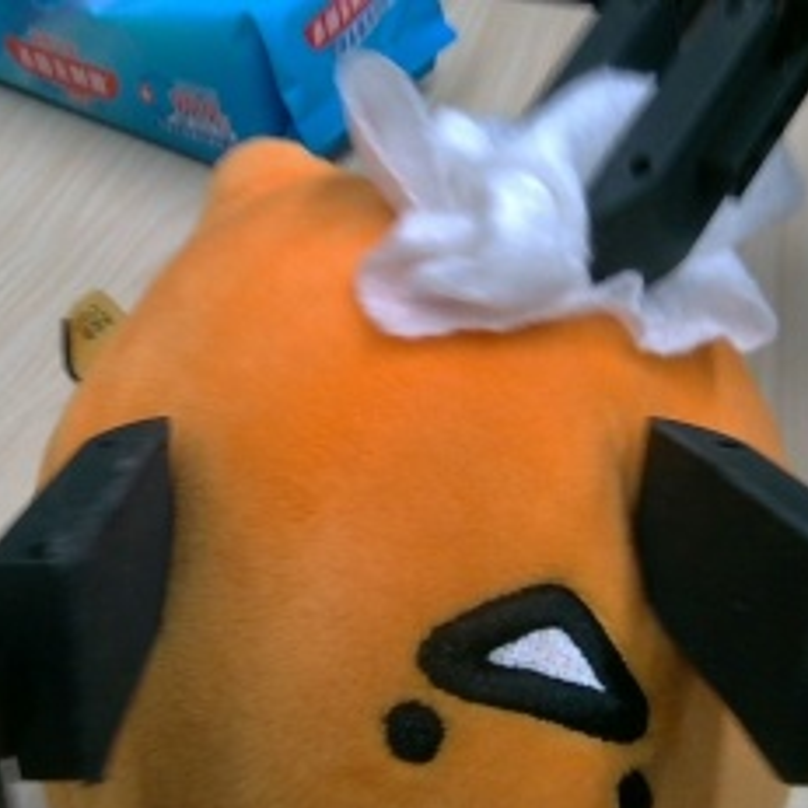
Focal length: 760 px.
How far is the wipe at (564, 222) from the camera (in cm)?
10.7
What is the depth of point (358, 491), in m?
0.085
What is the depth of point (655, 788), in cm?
8.0
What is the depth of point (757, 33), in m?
0.101
